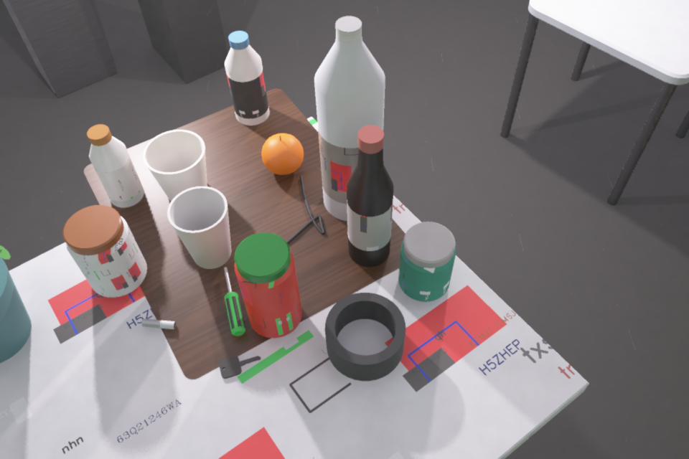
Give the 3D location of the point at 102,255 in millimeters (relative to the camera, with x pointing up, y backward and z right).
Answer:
(-33, -783, -304)

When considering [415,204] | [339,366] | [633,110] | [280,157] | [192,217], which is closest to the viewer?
[339,366]

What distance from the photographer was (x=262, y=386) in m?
0.776

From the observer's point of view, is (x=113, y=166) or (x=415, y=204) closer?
(x=113, y=166)

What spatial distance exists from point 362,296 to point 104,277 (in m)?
0.338

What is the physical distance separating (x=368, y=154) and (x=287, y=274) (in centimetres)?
16.8

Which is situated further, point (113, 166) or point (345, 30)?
point (113, 166)

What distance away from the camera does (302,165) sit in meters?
1.002

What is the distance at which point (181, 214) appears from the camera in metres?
0.851

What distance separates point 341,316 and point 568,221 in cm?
112.7

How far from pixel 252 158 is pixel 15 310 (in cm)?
41.5

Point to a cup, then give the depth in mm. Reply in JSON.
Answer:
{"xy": [199, 216], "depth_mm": 877}

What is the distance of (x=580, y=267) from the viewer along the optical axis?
5.357 ft

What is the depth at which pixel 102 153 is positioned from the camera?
874 mm

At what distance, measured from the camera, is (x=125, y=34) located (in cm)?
229.8

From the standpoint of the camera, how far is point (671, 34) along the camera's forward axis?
58.22 inches

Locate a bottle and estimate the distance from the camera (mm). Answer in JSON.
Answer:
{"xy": [246, 81], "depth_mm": 986}

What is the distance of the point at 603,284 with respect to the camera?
5.252ft

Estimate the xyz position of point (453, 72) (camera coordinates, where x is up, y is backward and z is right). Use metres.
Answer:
(0.539, -2.124, 0.372)
